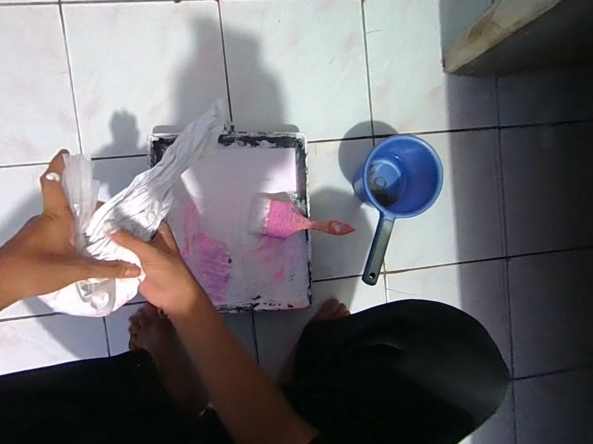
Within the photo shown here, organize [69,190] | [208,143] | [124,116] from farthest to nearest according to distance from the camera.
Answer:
[124,116], [208,143], [69,190]

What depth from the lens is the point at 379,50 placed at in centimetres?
59.4

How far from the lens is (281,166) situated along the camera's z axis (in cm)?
58.1

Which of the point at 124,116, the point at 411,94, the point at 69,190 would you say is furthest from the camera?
the point at 411,94

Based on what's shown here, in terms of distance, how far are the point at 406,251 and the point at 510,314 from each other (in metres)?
0.290

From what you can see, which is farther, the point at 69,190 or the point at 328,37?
the point at 328,37

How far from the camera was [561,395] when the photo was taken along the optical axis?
23.60 inches

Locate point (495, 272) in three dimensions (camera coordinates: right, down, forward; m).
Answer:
(0.487, 0.123, 0.682)

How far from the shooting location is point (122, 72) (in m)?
0.551

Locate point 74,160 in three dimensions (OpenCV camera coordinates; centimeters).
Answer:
(-24.6, -6.8, 30.9)

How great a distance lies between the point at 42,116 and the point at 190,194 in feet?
1.049

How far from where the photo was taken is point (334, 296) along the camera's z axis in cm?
63.5

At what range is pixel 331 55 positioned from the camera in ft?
1.924

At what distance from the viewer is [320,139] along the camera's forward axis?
1.960 ft

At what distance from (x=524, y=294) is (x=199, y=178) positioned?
2.444 feet

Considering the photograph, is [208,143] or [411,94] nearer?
[208,143]

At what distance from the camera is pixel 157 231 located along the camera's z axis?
359 millimetres

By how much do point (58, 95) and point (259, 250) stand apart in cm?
48.9

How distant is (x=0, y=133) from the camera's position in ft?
1.748

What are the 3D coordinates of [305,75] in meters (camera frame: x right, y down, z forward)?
(0.020, -0.310, 0.591)

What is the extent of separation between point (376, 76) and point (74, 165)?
0.567 meters

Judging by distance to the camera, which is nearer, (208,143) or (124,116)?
(208,143)

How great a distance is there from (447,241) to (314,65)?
1.583 ft
